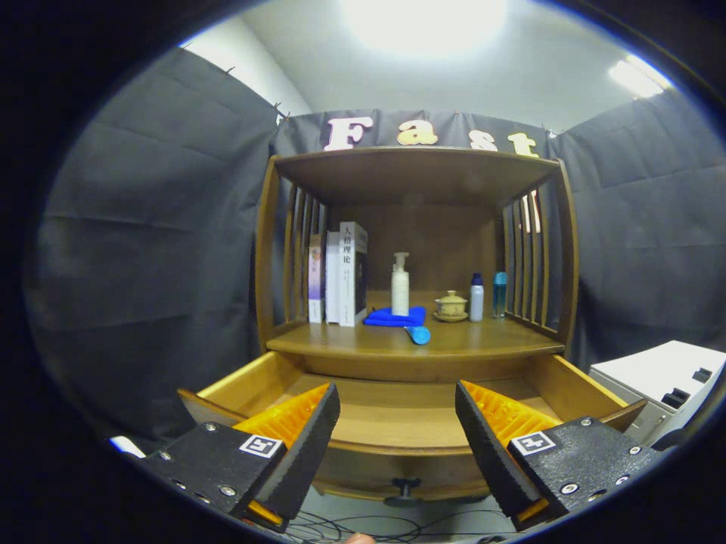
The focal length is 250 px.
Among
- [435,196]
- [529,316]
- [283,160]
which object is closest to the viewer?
[283,160]

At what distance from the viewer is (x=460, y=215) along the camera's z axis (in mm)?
664

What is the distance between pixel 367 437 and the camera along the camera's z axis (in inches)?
10.99

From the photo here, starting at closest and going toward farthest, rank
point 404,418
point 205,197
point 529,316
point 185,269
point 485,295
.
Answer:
point 404,418, point 529,316, point 485,295, point 185,269, point 205,197

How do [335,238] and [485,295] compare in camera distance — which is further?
[485,295]

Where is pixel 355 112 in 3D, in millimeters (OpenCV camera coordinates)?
(-87, -1115, 1204)

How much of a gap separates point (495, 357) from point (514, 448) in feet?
1.073

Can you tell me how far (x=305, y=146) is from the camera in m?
1.187

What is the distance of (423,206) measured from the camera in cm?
68.4

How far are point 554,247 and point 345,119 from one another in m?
1.411

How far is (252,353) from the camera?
3.143ft

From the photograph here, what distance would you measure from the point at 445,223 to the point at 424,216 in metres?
0.063

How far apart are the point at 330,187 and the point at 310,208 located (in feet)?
0.267

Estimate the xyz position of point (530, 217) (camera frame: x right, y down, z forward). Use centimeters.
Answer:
(36.5, -14.4, 44.6)

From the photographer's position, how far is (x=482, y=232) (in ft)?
2.140

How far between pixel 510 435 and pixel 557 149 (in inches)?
65.89

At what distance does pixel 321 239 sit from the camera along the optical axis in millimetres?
579

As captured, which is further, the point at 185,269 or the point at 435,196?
the point at 185,269

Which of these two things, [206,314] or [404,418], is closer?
[404,418]

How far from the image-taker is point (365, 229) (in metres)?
0.716

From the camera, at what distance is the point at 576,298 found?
0.285m

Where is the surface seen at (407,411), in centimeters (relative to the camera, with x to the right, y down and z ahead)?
(6.7, 26.4, 34.3)

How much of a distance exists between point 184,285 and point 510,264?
3.647ft
